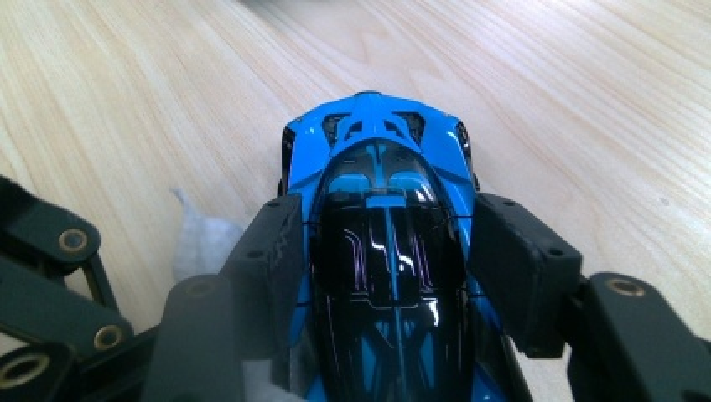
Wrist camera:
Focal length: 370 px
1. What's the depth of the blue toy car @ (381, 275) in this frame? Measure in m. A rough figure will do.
0.09 metres
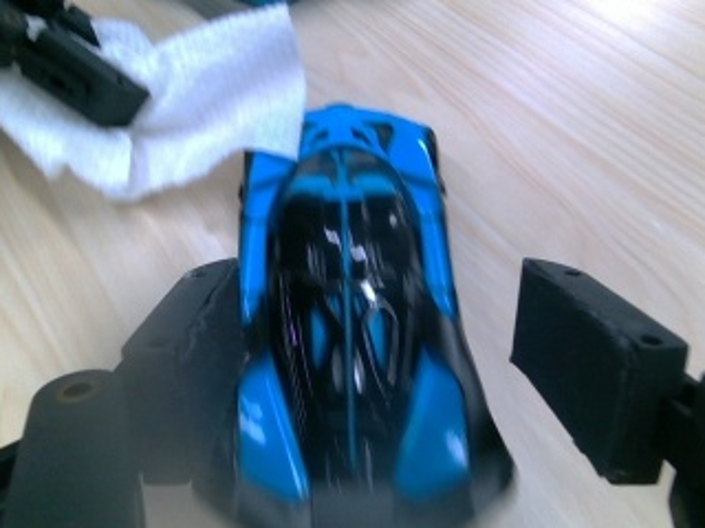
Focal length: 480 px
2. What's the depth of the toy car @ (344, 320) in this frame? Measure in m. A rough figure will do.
0.12 metres
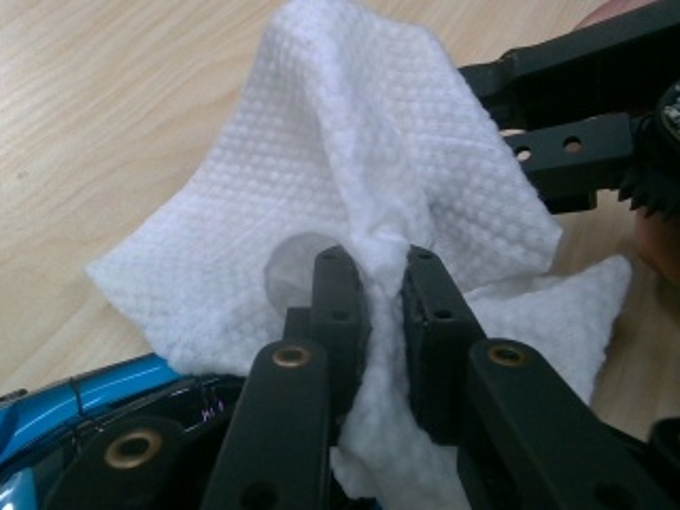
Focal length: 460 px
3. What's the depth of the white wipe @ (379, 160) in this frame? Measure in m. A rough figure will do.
0.10 metres
